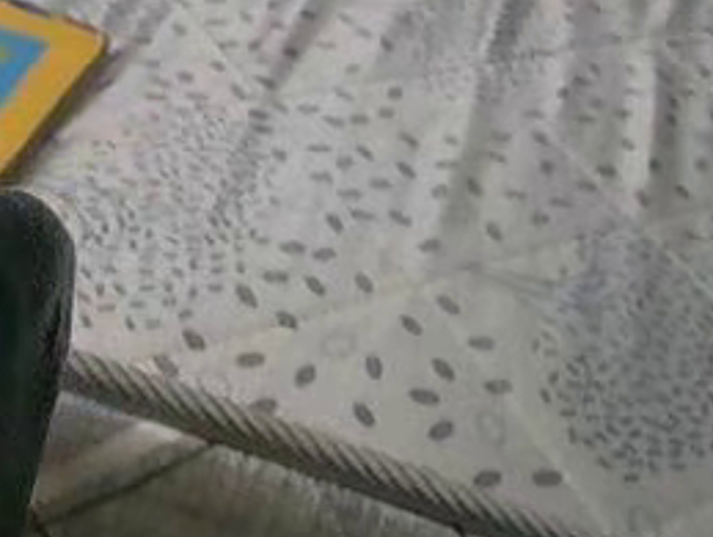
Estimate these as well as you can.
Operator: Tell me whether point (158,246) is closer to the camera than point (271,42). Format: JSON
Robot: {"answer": true}
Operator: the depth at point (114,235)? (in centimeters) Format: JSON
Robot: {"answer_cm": 34.3}
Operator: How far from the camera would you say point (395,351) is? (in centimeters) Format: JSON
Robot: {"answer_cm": 33.6}
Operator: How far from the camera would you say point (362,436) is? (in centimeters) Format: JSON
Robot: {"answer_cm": 31.3}
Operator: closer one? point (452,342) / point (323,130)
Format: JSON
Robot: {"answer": "point (452,342)"}
